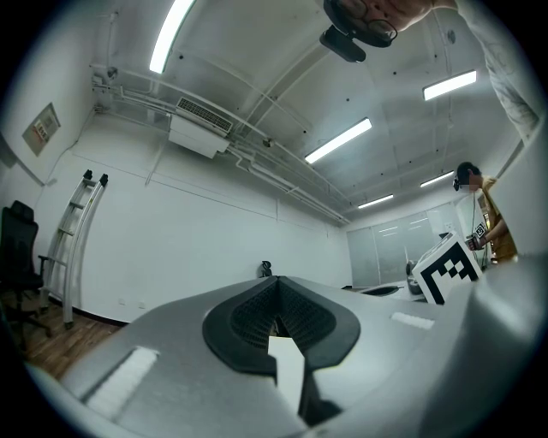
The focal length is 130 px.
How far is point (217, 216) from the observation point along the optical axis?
82.39 inches

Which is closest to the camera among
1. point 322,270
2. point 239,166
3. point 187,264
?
point 187,264

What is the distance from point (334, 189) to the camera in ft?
12.056

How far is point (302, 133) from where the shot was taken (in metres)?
2.157

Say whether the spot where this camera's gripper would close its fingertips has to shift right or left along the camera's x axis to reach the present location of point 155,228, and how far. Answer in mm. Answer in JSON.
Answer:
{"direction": "left", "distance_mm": 1687}

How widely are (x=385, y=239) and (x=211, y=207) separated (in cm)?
497.0

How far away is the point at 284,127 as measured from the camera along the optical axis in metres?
2.073

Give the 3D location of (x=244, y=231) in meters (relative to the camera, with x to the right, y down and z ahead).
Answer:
(-0.588, 0.249, 2.334)

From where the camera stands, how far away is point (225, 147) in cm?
188.9

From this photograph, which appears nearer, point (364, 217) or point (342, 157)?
point (342, 157)

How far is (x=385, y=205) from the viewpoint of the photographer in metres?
3.656

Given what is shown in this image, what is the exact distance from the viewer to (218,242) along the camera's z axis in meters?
1.980

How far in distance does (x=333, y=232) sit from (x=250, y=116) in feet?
13.759

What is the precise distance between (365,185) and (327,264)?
8.744 feet

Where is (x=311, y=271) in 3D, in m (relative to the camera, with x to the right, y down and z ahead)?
(0.896, 1.386, 3.131)

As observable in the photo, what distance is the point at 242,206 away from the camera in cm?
246.5

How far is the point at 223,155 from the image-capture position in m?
2.123

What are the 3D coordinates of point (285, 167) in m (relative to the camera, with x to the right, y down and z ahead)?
(0.207, -1.154, 2.818)

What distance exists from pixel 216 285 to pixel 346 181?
3.899 m

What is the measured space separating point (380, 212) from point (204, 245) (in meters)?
5.125

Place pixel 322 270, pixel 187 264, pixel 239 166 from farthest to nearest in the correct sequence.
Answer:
pixel 322 270, pixel 239 166, pixel 187 264

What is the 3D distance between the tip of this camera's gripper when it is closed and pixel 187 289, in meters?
2.059

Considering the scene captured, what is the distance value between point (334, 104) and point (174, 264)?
3419 millimetres

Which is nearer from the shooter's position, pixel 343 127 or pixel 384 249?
pixel 343 127

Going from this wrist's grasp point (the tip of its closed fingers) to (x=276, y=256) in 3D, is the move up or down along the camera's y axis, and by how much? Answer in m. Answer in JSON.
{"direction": "down", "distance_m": 0.748}

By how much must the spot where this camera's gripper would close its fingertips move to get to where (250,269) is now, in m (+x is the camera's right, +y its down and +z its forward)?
(-0.469, 0.873, 2.073)

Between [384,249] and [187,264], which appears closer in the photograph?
[187,264]
